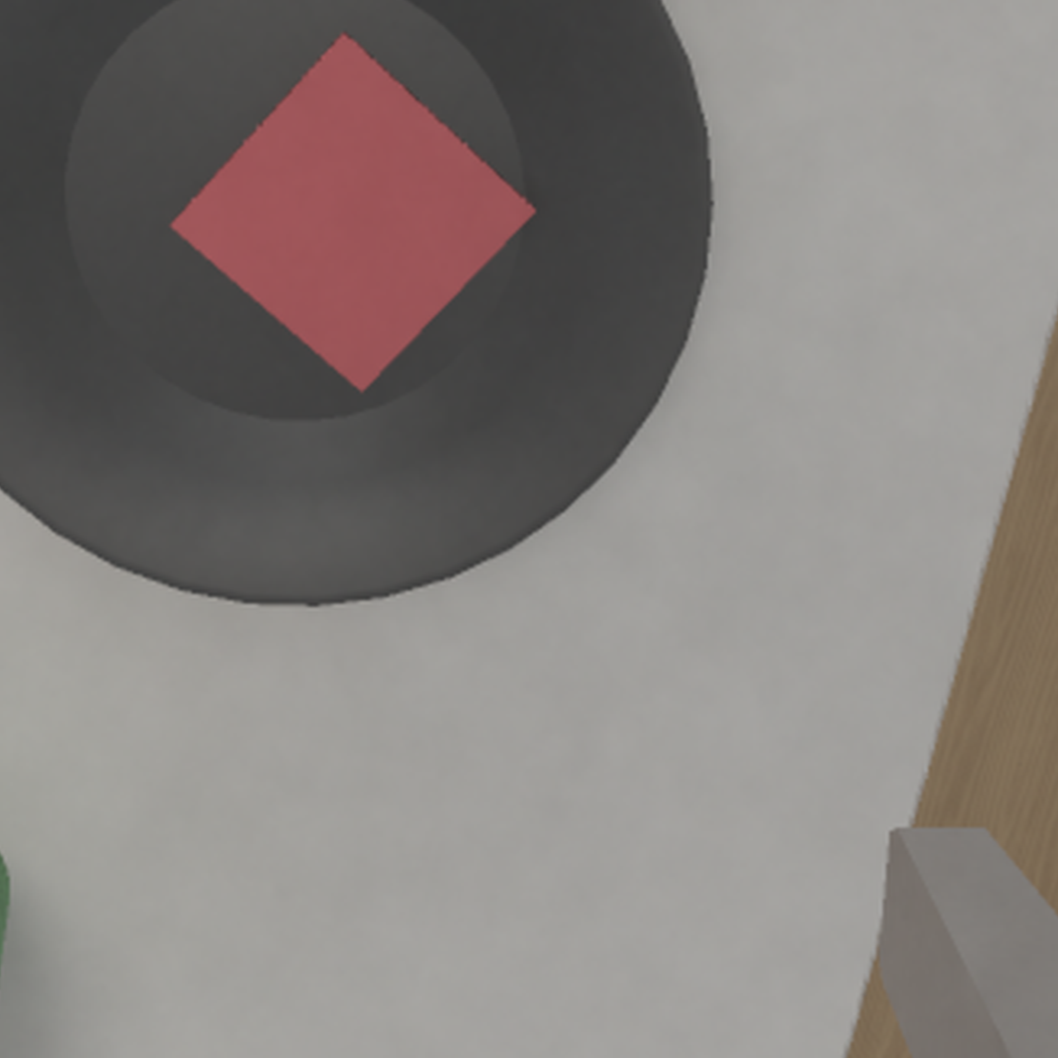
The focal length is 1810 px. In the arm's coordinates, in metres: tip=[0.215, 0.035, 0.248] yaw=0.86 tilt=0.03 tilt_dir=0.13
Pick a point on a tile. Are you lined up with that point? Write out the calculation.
Tile: pixel (352, 212)
Spot straight below the gripper: (377, 146)
Offset right in the image: about -0.006 m
Offset up in the image: about -0.014 m
Image right, in the arm's axes = (cos(yaw), sin(yaw)) = (cos(0.86), sin(0.86)) = (0.652, 0.758)
Image up, in the arm's axes = (-sin(yaw), cos(yaw)) = (-0.758, 0.652)
Move = offset right * image right + offset up * image up = -0.006 * (0.652, 0.758) + (-0.014) * (-0.758, 0.652) = (0.007, -0.014) m
Goal = tip + move = (0.215, 0.035) + (0.007, -0.014) = (0.222, 0.021) m
Distance to move = sqrt(0.007^2 + (-0.014)^2) = 0.016 m
Lined up (within 0.02 m)? 0.016 < 0.02, so yes
